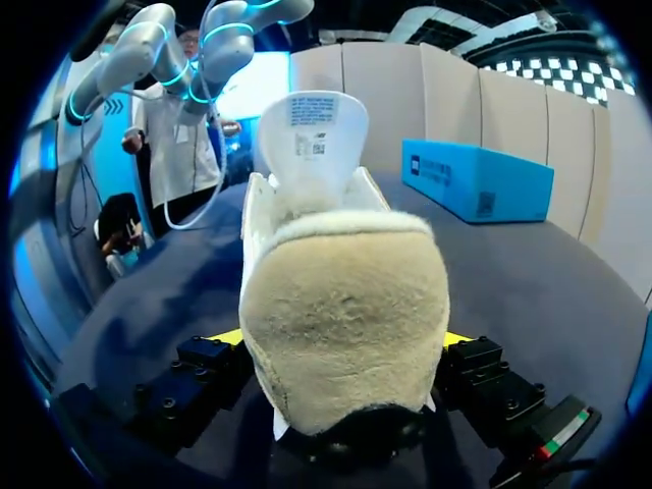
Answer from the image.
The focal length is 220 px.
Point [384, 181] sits 0.7 m from the camera.
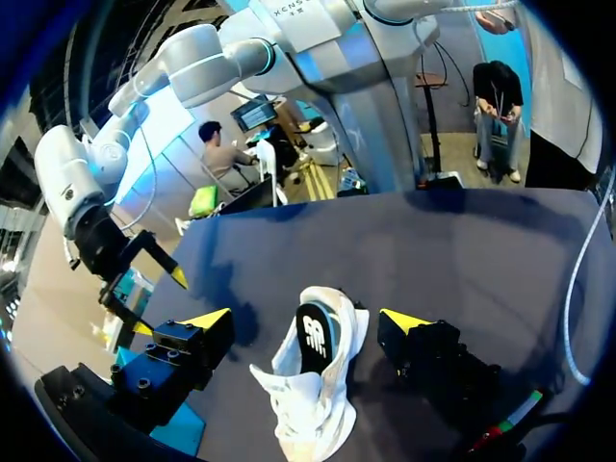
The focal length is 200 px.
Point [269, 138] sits 2.2 m from the camera.
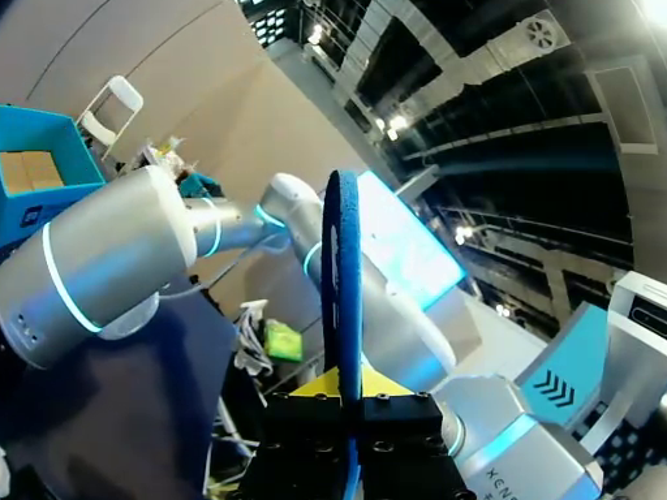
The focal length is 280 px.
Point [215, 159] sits 2.2 m from the camera.
